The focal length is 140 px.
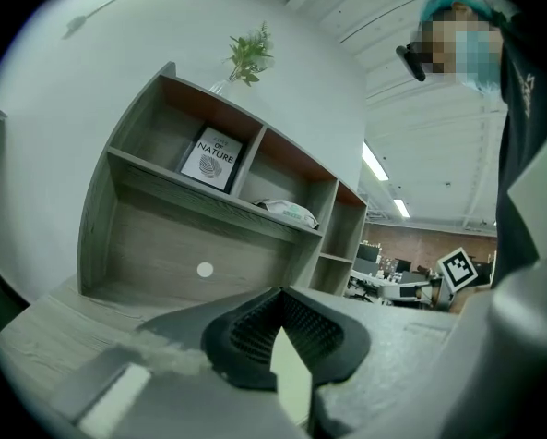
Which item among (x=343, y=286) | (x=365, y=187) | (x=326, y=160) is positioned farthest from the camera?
(x=365, y=187)

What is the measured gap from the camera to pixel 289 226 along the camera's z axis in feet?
1.620

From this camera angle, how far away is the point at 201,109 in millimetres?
300

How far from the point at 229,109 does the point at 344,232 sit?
26.60 inches

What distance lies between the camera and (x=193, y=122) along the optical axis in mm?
339

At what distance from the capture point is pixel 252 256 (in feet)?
1.547

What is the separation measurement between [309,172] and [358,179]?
1.599 feet

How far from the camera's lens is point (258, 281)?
0.490m

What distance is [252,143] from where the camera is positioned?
342 millimetres

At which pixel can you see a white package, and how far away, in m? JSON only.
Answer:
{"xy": [287, 212], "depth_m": 0.391}

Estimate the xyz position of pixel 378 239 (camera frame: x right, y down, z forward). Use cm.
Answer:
(402.5, 79.6, 452.4)

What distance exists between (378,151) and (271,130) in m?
2.680

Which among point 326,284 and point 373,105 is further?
point 373,105

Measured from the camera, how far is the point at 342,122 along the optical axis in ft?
2.207

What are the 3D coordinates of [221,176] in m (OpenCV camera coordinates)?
(-0.146, -0.122, 0.370)

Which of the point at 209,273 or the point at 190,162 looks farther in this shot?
the point at 209,273

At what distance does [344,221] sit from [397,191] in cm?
363.8

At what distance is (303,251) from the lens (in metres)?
0.497
